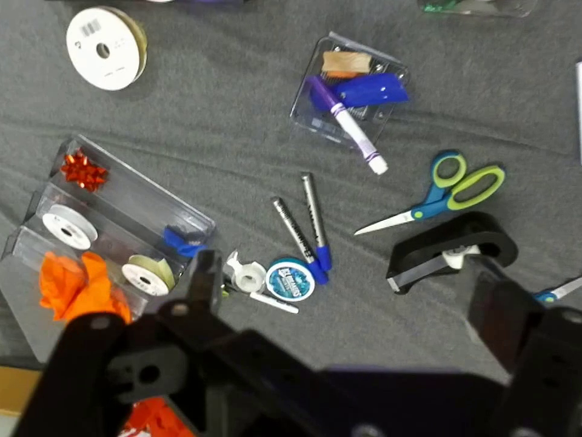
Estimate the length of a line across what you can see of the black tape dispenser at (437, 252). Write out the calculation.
Actual size ≈ 14.8 cm
Edge pixels: (389, 266), (506, 234)
Size in pixels = sqrt((506 - 389)^2 + (266 - 234)^2) = 121 px
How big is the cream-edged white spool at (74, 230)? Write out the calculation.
Actual size ≈ 8.6 cm
Edge pixels: (49, 209), (90, 244)
Size in pixels = sqrt((90 - 49)^2 + (244 - 209)^2) = 54 px
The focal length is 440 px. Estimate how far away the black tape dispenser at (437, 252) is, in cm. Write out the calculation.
Depth = focal length * actual size / size in pixels = 440 * 14.8 / 121 = 53.8 cm
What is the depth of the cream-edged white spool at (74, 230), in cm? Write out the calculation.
Depth = focal length * actual size / size in pixels = 440 * 8.6 / 54 = 70.1 cm
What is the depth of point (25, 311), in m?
0.94
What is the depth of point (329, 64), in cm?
49.2
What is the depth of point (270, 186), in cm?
65.1
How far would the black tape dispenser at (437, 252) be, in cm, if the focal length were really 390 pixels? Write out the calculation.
Depth = focal length * actual size / size in pixels = 390 * 14.8 / 121 = 47.7 cm
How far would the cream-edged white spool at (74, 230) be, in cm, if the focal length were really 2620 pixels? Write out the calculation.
Depth = focal length * actual size / size in pixels = 2620 * 8.6 / 54 = 417.3 cm
